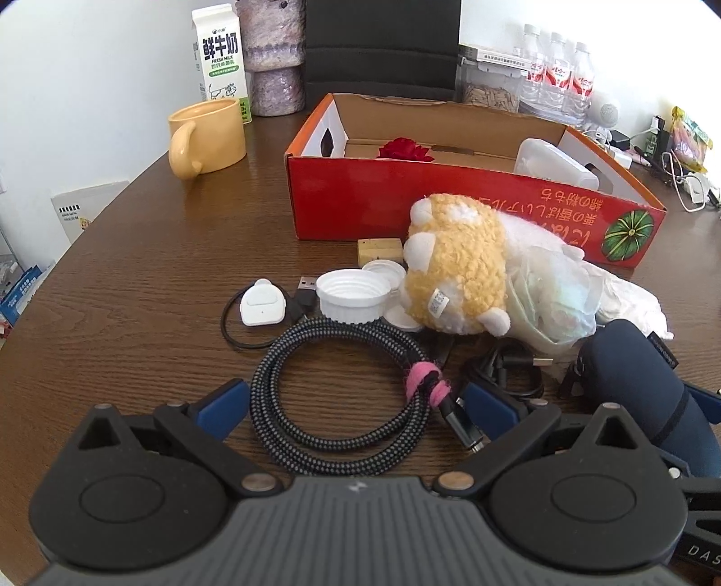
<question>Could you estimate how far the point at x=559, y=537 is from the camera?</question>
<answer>Approximately 0.038m.</answer>
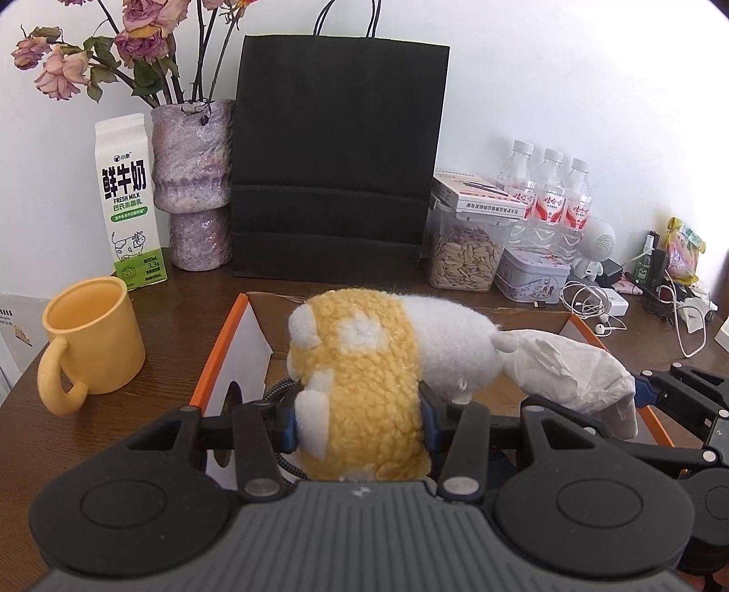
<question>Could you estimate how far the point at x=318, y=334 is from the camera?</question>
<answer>Approximately 0.136m.</answer>
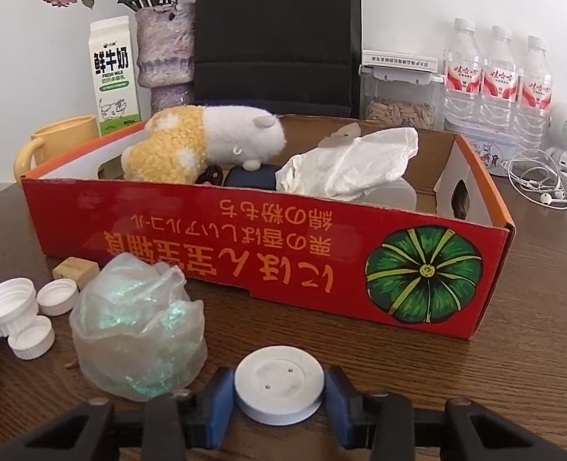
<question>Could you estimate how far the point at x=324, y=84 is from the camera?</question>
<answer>Approximately 0.522m.</answer>
